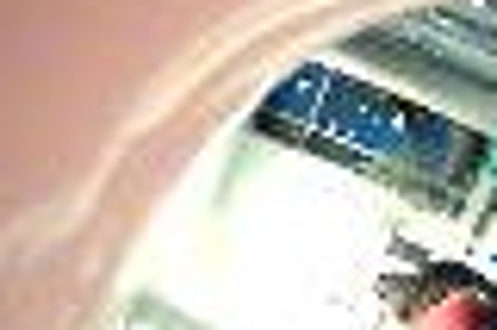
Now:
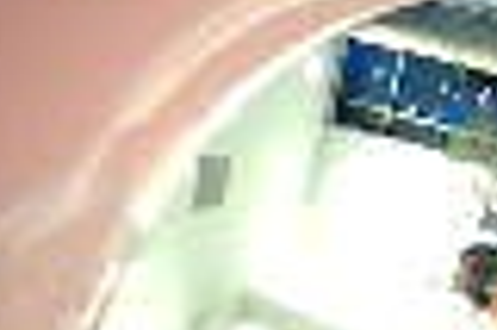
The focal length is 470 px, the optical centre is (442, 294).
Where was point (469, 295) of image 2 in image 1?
[391, 315]
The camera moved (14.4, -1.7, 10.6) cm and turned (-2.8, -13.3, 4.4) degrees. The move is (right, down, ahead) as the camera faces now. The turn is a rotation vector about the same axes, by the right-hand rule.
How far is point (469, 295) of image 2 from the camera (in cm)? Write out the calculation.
Match in image 1: (391, 315)
Lens distortion: small
Without the rotation = (391, 315) rotated by (2.8, 13.3, -4.4) degrees = (501, 292)
Parallax in x = 501 - 469 = 32 px
Pixels from centre = 501 - 442 = 59 px
Depth = (focal length * move right - pixels from centre * move ahead) / parallax = (470 * 14.4 - 59 * 10.6) / 32 = (6768 - 625.4) / 32 = 6142.6 / 32 = 192.0 cm
